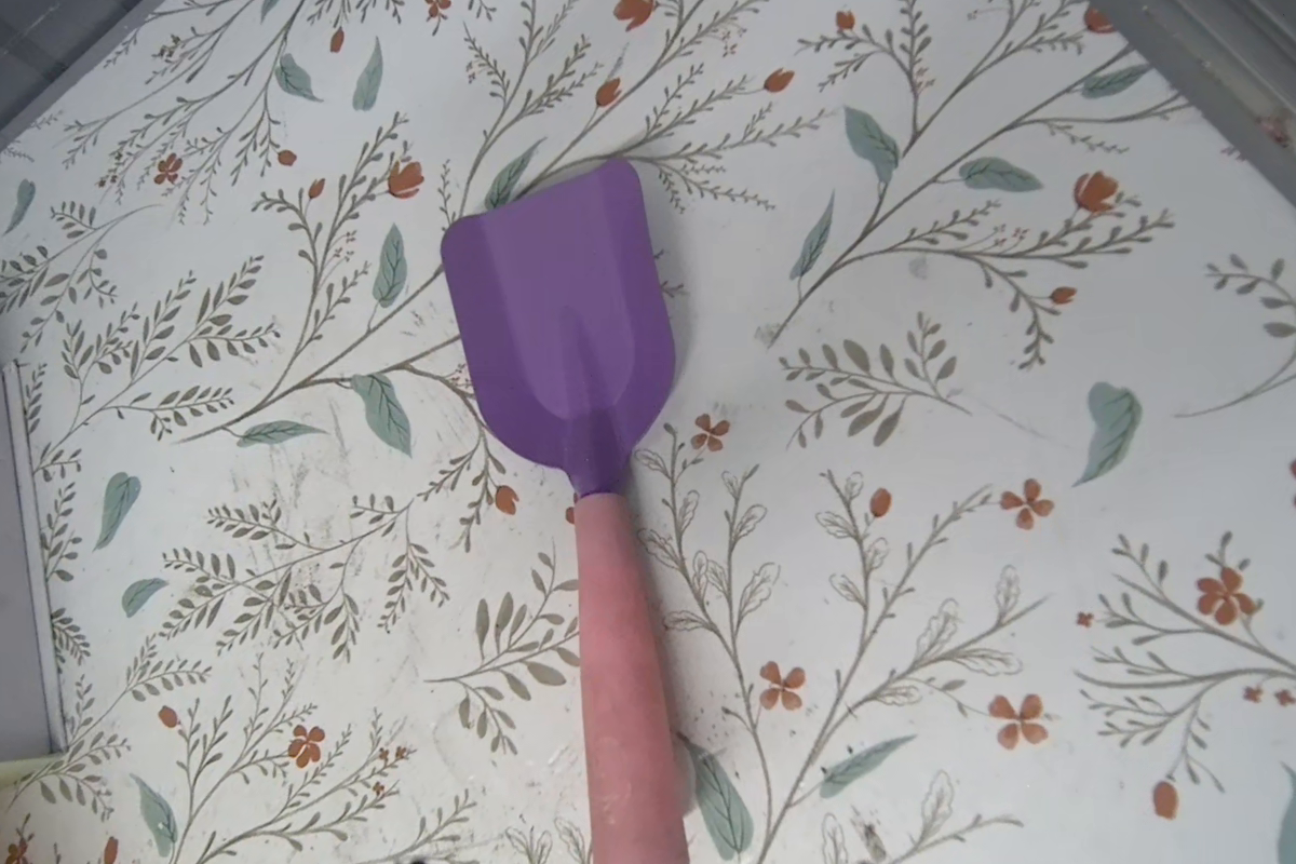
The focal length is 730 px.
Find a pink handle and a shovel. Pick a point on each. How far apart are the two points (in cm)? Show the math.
Pink handle: pixel (631, 761), depth ≈ 19.3 cm
Shovel: pixel (552, 266), depth ≈ 24.1 cm
Gap in the image plane ≈ 14.0 cm
Depth gap = 24.1 - 19.3 = 4.8 cm
Straight-line distance = √(gap in the image plane² + depth gap²) = √(14.0² + 4.8²) = 14.8 cm
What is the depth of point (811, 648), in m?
0.213
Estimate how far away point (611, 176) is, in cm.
23.4
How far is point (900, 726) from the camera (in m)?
0.203
